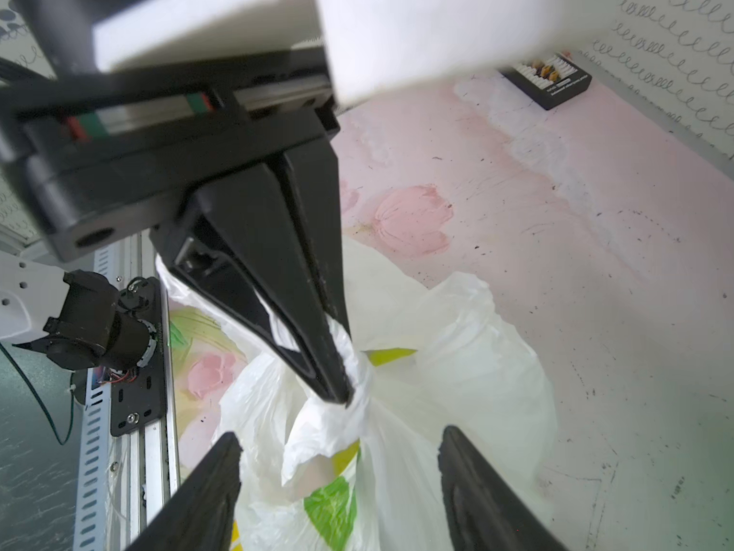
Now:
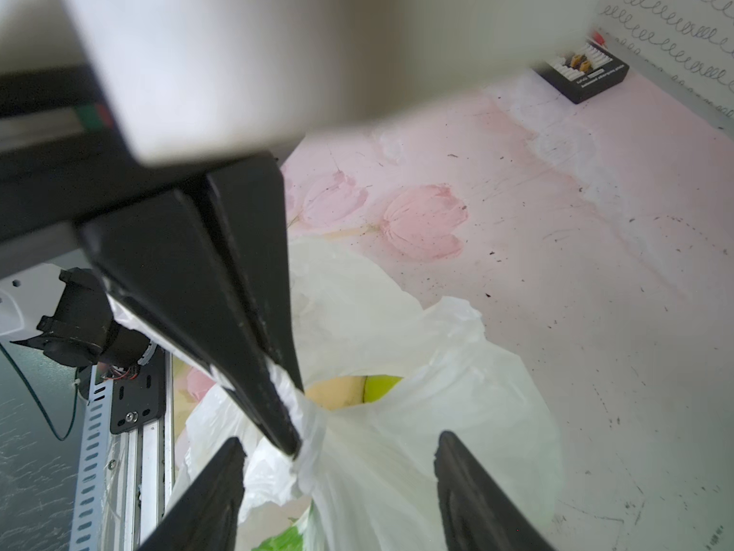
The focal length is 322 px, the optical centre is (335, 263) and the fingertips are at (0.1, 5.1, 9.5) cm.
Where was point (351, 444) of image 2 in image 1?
[383, 400]
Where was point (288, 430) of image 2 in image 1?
[342, 380]
